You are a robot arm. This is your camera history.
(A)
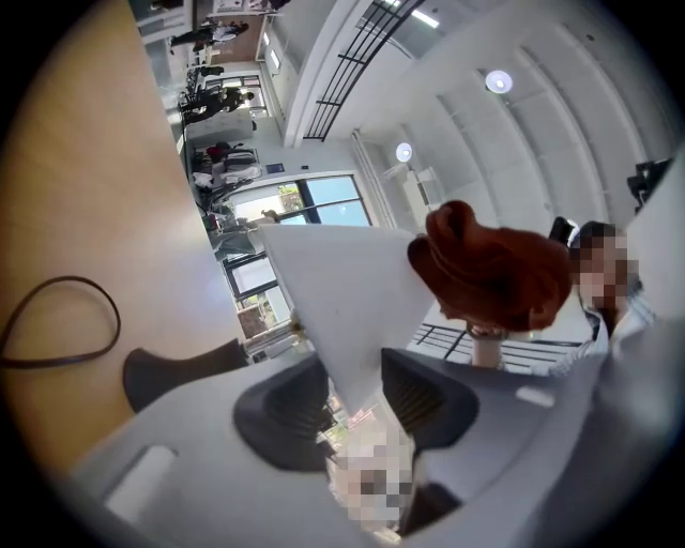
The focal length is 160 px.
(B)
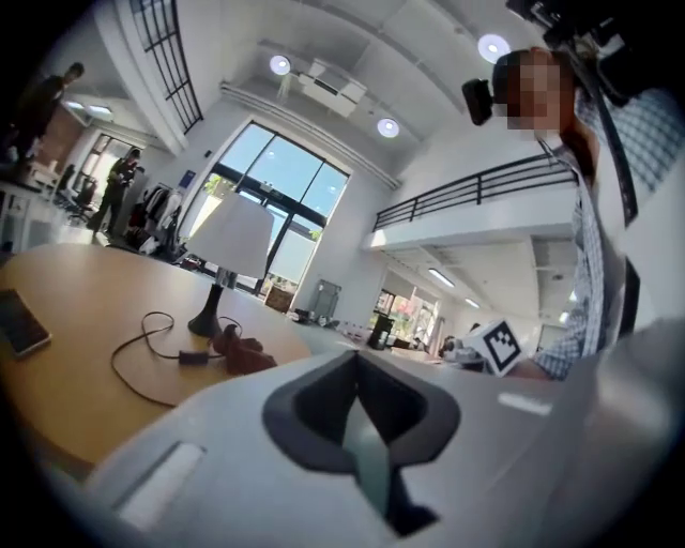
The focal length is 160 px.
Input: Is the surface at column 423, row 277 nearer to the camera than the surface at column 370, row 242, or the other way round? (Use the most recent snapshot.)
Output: the surface at column 370, row 242
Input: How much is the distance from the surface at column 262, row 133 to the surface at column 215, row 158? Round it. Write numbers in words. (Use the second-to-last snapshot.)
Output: five feet
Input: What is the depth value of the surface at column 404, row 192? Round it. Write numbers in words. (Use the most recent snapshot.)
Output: twelve feet
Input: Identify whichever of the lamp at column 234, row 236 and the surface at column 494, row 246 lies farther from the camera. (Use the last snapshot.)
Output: the surface at column 494, row 246
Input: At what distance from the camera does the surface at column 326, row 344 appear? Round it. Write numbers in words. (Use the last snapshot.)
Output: nine feet
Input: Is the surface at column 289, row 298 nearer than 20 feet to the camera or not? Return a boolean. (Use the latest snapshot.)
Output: true
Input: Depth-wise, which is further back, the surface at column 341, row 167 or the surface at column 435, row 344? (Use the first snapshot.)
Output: the surface at column 341, row 167
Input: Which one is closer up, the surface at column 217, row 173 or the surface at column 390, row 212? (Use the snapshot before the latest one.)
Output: the surface at column 217, row 173
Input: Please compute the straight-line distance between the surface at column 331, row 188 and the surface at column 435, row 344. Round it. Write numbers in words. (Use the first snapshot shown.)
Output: fifteen feet
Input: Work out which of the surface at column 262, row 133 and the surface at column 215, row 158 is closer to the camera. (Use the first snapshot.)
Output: the surface at column 215, row 158
